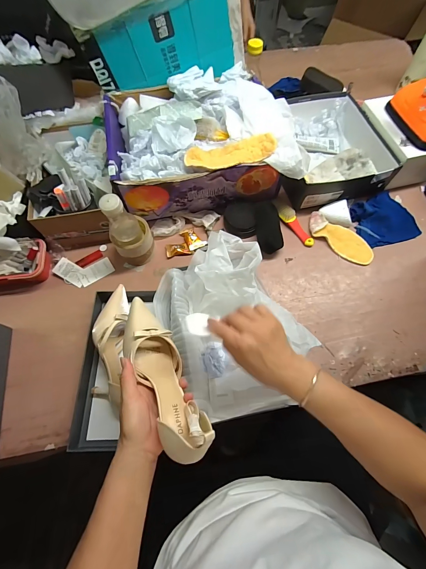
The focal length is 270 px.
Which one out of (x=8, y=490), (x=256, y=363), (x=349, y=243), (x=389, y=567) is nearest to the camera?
(x=389, y=567)

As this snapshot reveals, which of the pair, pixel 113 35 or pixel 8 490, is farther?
pixel 8 490

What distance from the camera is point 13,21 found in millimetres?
652

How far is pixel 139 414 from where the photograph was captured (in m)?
0.34

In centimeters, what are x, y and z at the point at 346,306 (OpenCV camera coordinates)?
(30.3, 4.9, 60.9)

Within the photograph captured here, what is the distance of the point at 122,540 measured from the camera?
296 mm

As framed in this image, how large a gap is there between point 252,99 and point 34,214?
1.798ft

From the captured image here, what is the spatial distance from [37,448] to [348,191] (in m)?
0.88

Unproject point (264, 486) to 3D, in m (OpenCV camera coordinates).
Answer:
(0.073, 0.286, 0.380)

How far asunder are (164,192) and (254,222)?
227 millimetres

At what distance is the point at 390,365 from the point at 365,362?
0.161 ft

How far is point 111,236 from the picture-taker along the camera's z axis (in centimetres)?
58.3

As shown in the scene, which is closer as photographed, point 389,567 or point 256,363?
point 389,567

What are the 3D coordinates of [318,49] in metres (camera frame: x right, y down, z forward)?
(0.394, -0.876, 1.002)

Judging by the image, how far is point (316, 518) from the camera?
0.33 metres

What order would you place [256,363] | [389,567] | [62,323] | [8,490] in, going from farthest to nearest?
[8,490] → [62,323] → [256,363] → [389,567]

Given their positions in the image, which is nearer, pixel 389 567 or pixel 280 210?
pixel 389 567

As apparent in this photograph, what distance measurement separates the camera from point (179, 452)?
304mm

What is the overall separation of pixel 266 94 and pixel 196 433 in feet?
2.24

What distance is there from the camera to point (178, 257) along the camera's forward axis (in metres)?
0.66

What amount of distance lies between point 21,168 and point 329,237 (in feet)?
2.45

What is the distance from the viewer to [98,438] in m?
0.52

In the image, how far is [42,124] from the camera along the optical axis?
0.68 m
